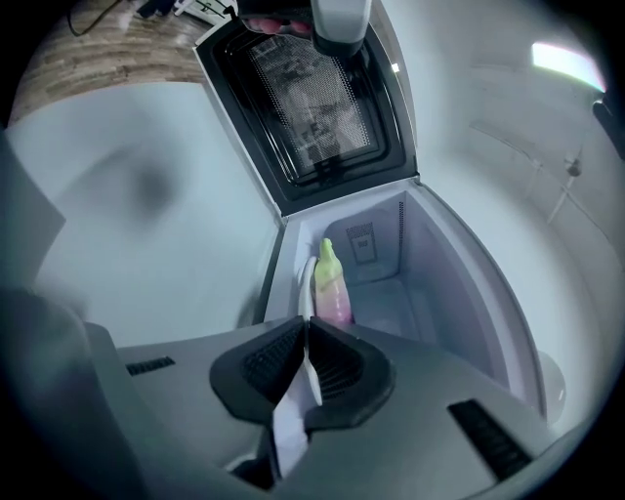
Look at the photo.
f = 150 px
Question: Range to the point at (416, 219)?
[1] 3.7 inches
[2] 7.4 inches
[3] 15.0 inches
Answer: [2] 7.4 inches

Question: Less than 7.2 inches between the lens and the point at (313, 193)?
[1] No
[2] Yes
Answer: [1] No

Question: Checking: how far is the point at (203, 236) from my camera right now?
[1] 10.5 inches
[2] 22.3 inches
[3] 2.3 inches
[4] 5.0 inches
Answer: [4] 5.0 inches

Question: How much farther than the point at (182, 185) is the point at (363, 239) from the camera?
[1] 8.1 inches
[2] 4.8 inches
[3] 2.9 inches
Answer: [1] 8.1 inches

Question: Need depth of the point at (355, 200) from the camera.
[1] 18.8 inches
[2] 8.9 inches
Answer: [2] 8.9 inches

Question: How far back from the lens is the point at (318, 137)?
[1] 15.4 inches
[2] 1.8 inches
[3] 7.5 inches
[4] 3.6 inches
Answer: [3] 7.5 inches

